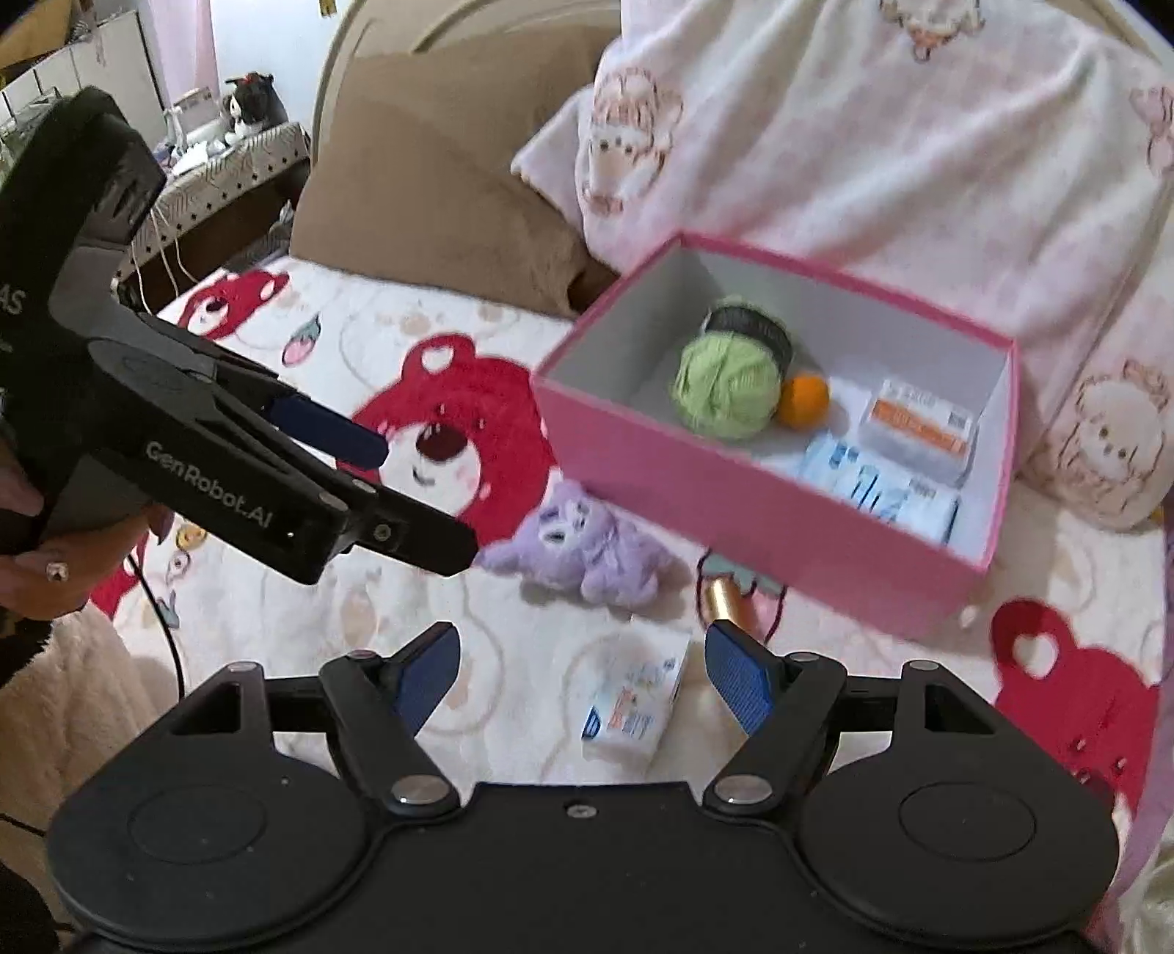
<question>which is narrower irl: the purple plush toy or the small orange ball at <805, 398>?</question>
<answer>The small orange ball</answer>
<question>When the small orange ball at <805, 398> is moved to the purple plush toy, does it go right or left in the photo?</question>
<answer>Left</answer>
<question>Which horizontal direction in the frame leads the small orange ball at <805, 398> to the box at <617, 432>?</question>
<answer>Left</answer>
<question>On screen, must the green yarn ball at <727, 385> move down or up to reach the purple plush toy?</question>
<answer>Down</answer>
